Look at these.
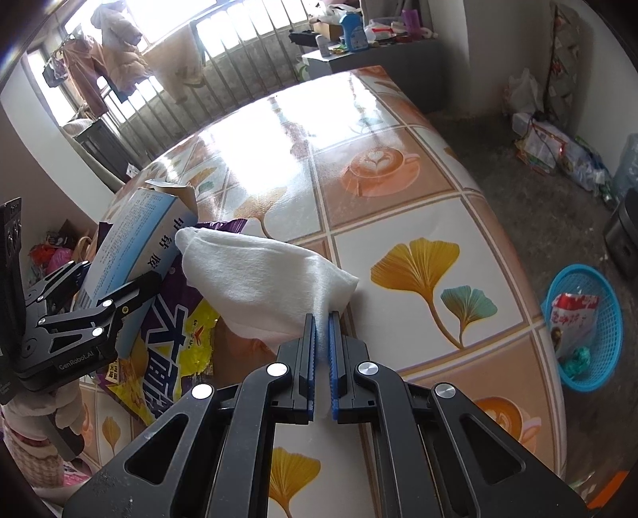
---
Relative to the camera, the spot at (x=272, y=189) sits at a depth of 8.6 inches.
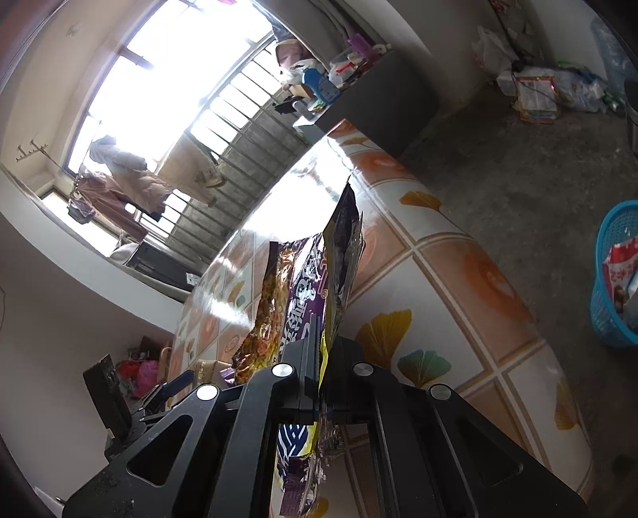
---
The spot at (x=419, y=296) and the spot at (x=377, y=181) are 5.4 inches apart.
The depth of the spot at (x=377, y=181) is 9.1 inches.
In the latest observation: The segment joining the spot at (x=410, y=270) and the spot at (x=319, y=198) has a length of 7.1 inches.
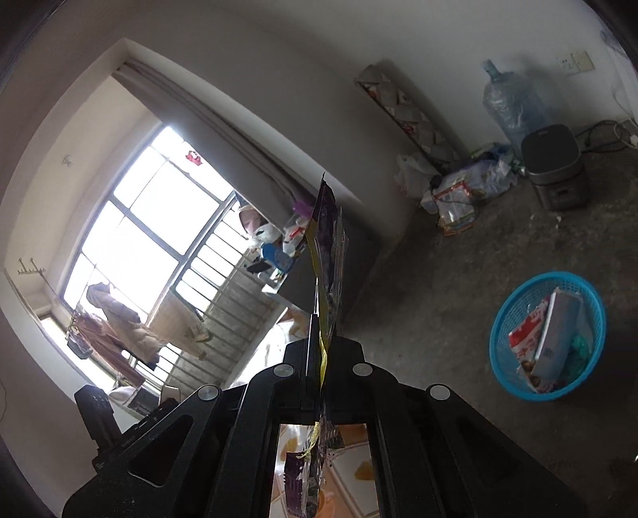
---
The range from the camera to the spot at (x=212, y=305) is 91.6 inches.
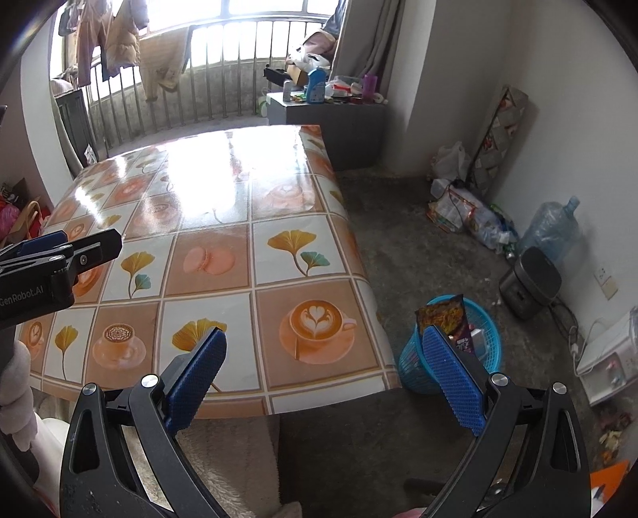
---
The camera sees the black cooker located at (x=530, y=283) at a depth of 26.5 inches.
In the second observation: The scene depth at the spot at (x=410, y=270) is 6.1 inches.
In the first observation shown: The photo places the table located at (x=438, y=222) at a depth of 5.9 inches.
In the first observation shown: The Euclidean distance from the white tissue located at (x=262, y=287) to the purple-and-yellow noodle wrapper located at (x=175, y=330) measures 3.0 inches.
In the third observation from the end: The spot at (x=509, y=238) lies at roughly 20.7 inches from the camera.
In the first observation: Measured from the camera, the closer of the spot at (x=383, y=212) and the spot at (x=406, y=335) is the spot at (x=406, y=335).
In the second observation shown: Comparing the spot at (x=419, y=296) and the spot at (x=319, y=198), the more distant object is the spot at (x=319, y=198).
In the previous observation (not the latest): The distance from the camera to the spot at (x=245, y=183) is 54.8 inches.
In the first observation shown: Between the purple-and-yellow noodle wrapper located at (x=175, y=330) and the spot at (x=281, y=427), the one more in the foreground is the spot at (x=281, y=427).
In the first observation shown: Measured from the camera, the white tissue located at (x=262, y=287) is 5.2 inches away.
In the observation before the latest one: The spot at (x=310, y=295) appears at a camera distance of 48.3 inches.
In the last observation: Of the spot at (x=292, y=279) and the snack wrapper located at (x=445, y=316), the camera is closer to the spot at (x=292, y=279).
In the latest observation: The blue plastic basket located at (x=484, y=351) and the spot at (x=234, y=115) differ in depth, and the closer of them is the blue plastic basket located at (x=484, y=351).
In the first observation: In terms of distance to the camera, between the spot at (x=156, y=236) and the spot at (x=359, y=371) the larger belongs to the spot at (x=156, y=236).
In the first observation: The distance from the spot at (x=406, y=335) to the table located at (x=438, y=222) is 3.1 inches.
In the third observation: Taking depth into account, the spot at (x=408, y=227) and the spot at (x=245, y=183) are 40.0 inches apart.
